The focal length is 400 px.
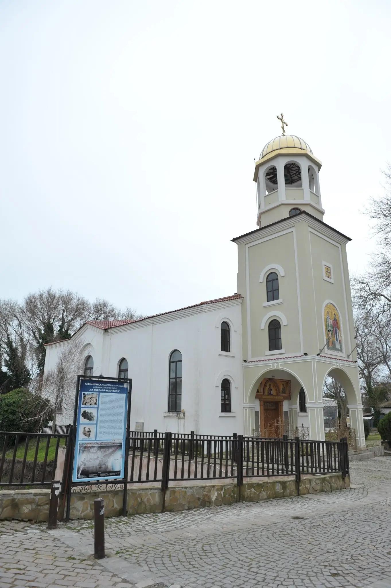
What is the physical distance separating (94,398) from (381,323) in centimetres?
2267

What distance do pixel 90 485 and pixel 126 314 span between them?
43035 mm

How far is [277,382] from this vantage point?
2105cm

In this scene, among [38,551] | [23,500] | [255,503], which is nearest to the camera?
[38,551]

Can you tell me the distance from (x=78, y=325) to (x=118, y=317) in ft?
18.1

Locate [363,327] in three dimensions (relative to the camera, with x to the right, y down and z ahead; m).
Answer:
(11.66, 2.32, 27.88)

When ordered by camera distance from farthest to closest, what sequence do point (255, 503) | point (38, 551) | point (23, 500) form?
point (255, 503) > point (23, 500) > point (38, 551)

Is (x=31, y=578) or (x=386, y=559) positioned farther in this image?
(x=386, y=559)

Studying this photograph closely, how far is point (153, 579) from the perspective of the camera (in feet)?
14.1

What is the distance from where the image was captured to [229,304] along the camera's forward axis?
65.2 ft

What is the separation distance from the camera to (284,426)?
20078 mm

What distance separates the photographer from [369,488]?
11109 millimetres

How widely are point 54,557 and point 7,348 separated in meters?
36.8

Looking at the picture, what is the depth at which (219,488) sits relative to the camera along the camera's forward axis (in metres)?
8.20

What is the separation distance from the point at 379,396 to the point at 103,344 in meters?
29.7

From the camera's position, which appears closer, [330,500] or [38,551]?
[38,551]

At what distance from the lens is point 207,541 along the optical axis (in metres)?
5.64

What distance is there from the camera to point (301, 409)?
21.6 meters

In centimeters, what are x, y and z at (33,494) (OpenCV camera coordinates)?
(-250, 309, 619)

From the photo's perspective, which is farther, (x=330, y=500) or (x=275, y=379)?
(x=275, y=379)

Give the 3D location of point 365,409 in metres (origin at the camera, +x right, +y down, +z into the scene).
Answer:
(20.27, 13.84, 47.94)

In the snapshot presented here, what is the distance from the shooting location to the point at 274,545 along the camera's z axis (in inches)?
217

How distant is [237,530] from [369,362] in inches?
1361
